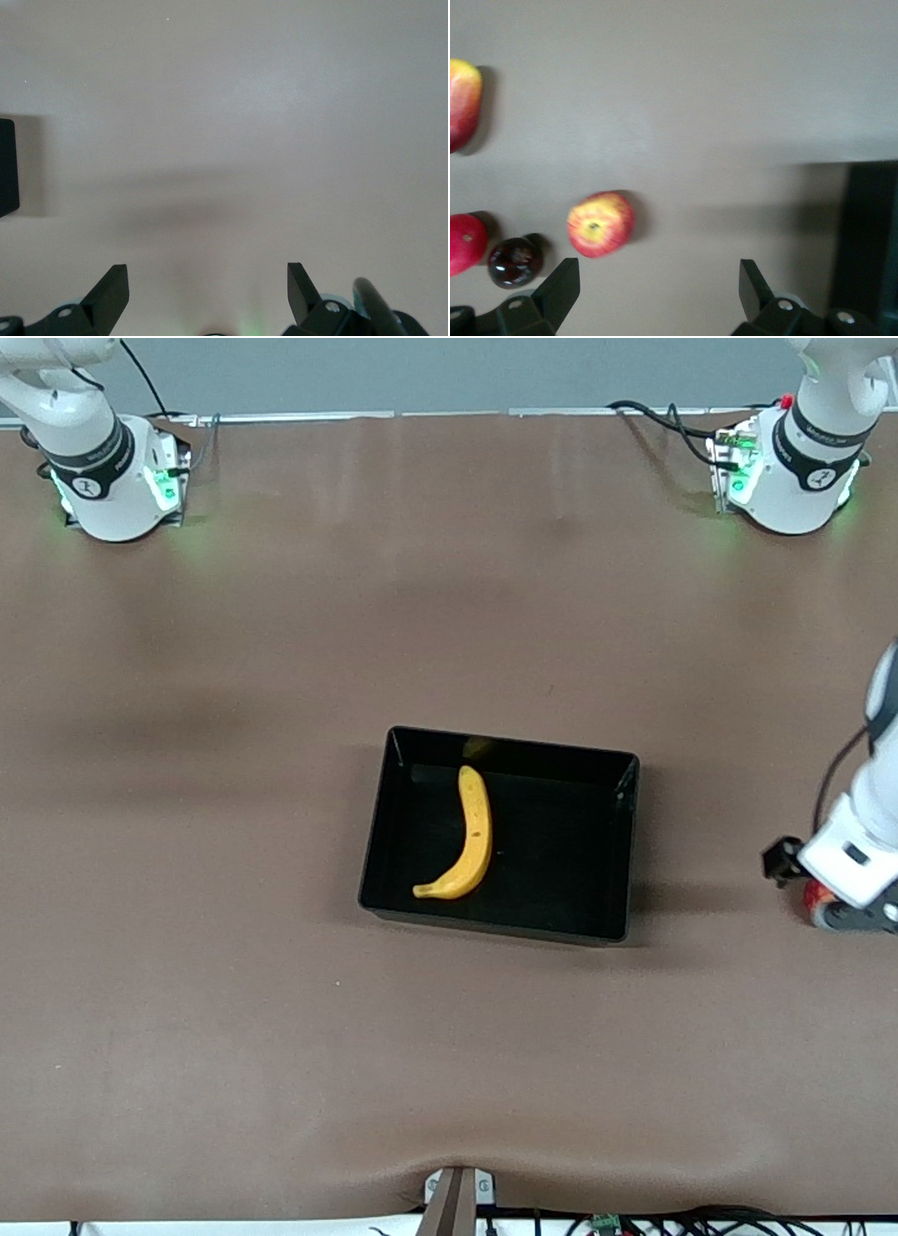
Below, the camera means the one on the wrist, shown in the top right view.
Query: How far must I translate sideways so my jaws align with the small dark round fruit at (515,261)?
Result: 0.177 meters left
Query: If we only count the gripper's forward direction, how far is the small dark round fruit at (515,261) from the fingertips?
Result: 0.142 meters
